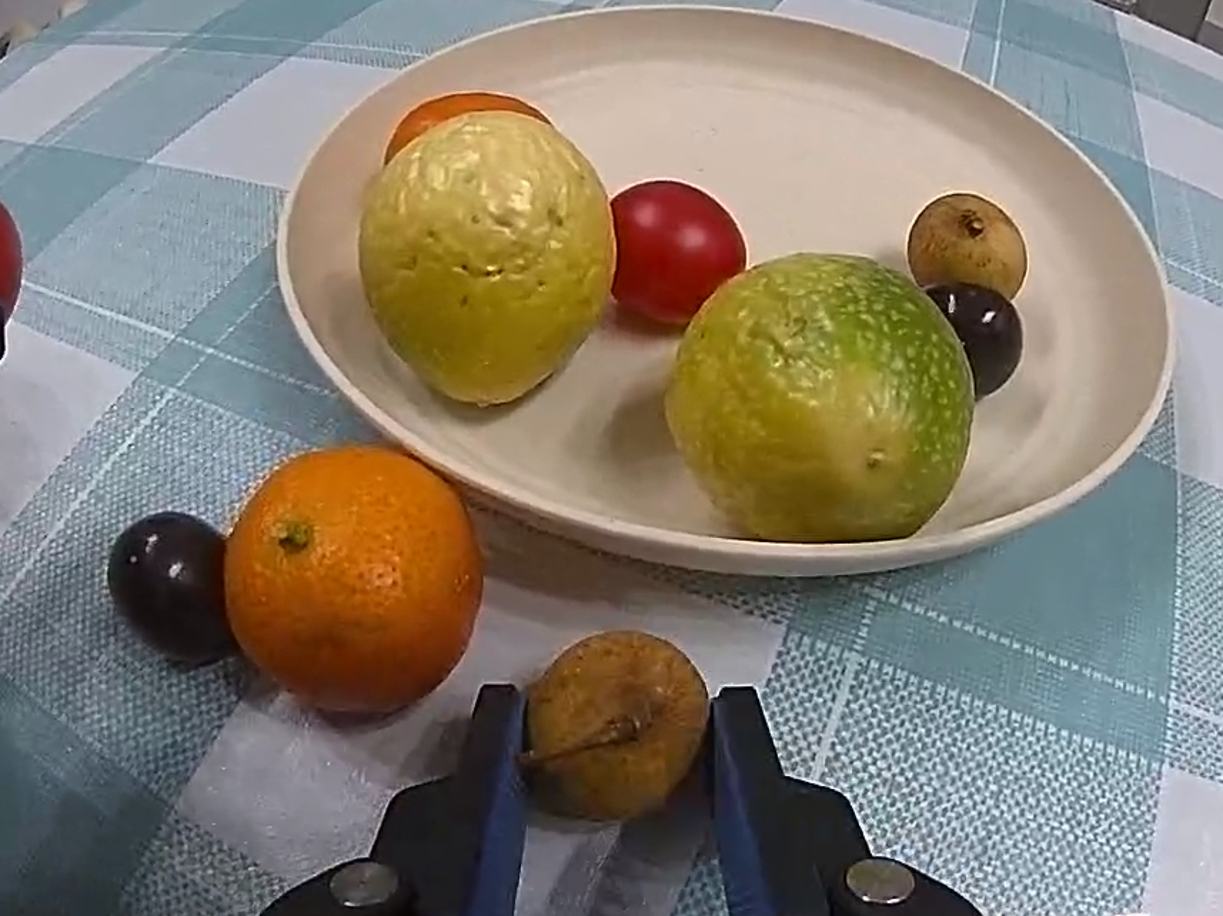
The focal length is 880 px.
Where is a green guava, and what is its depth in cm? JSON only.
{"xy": [821, 415], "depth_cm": 12.1}
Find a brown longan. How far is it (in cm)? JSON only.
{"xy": [615, 725], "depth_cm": 11.4}
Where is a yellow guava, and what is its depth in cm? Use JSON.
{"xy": [484, 257], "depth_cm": 14.5}
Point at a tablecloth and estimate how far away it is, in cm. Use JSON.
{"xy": [1215, 659], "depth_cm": 14.8}
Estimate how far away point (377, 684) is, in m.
0.126
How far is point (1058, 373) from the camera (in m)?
0.186
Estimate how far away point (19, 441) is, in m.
0.177
